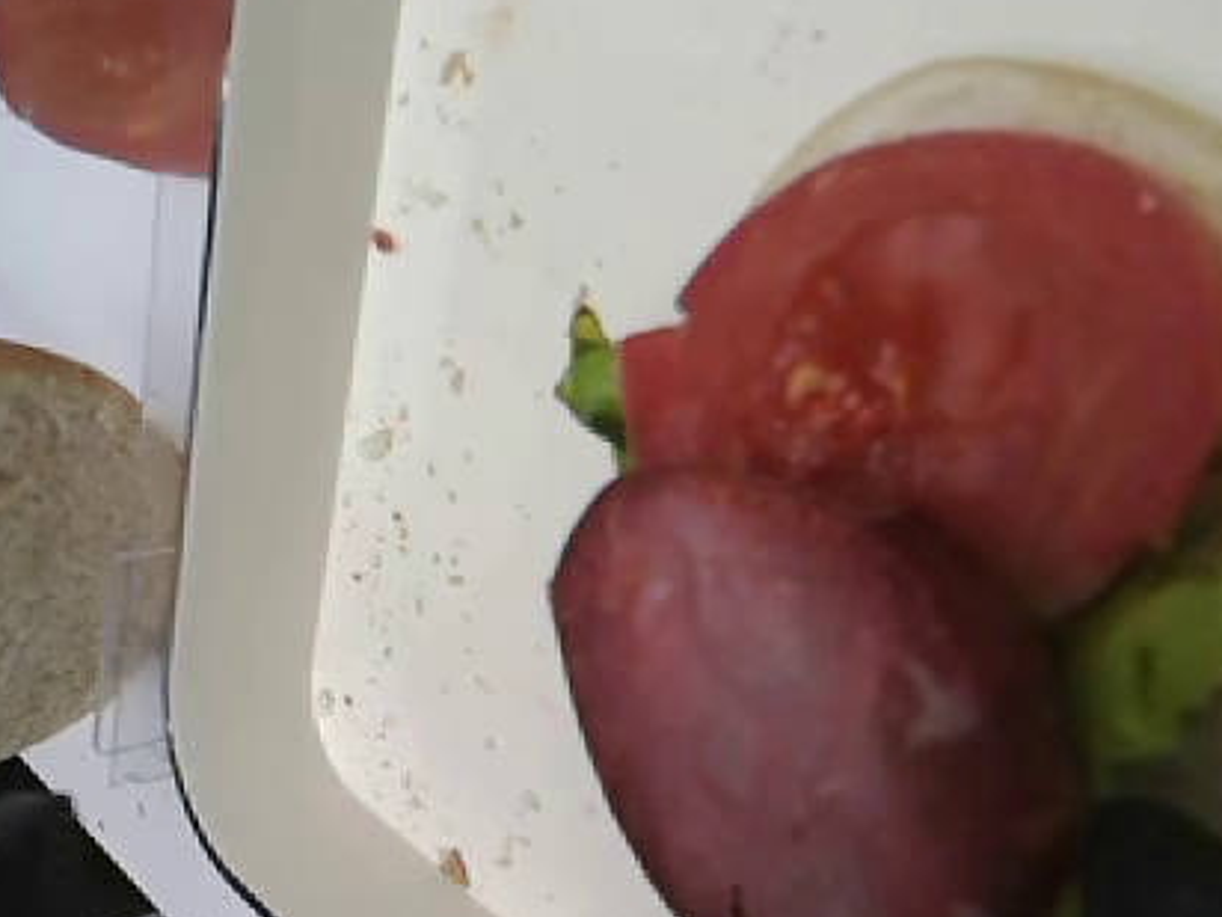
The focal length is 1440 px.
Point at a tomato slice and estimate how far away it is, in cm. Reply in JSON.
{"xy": [965, 342], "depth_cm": 13.0}
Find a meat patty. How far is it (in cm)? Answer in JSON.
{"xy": [817, 749], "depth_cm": 13.0}
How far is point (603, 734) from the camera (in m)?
0.151
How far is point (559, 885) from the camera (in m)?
0.219
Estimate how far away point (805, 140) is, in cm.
15.7
